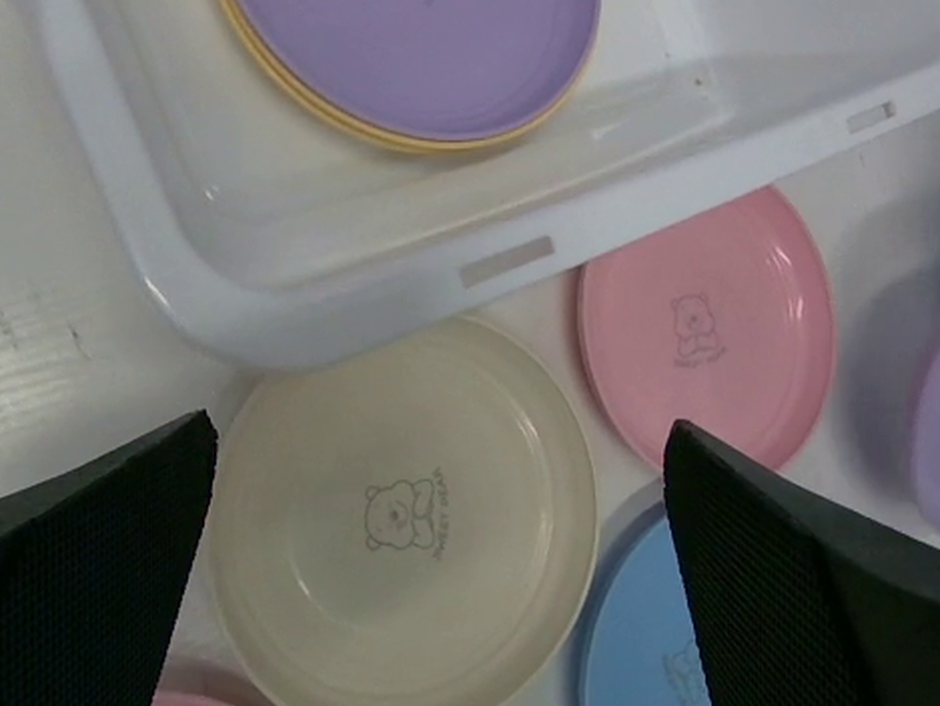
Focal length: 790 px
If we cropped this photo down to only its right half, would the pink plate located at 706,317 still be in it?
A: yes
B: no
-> A: yes
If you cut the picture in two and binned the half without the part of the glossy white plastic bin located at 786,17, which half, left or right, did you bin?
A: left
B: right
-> A: left
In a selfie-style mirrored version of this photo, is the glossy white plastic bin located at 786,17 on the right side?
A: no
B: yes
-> A: no
